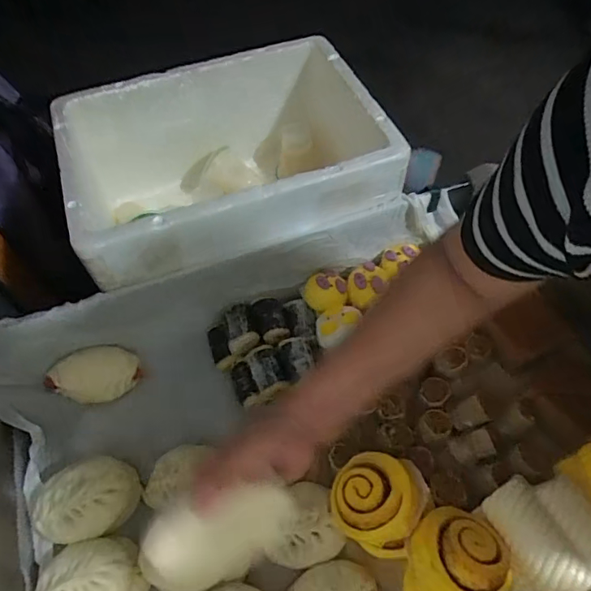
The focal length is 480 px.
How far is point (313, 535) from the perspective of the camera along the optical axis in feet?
1.856

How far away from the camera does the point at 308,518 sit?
0.573 m

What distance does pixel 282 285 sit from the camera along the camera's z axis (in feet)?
2.419

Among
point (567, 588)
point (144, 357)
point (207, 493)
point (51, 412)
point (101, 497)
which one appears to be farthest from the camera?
point (144, 357)

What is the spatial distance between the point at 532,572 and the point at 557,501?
7.8 cm

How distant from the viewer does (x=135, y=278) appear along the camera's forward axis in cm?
63.4

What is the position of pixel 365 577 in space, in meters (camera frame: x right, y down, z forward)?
(0.080, 0.320, 0.547)

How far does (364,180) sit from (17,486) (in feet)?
1.962

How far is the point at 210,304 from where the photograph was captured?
2.331 feet

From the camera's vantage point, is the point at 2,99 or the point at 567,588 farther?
the point at 2,99

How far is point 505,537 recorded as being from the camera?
51.8 centimetres

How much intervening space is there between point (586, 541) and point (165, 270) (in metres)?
0.576

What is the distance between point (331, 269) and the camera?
0.756 meters

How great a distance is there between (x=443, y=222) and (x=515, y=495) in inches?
15.68

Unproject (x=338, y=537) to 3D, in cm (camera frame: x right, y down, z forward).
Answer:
(5.0, 28.5, 56.7)

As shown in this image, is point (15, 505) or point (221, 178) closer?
point (15, 505)

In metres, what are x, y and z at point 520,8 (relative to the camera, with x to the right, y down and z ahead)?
(0.261, -0.332, 0.557)

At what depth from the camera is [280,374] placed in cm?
65.6

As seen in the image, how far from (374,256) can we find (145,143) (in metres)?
0.459

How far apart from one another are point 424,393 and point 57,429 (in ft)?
1.638

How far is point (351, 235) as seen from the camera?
2.339ft

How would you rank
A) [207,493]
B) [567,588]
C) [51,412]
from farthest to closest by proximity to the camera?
[51,412] > [567,588] > [207,493]

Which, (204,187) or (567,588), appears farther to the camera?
(204,187)
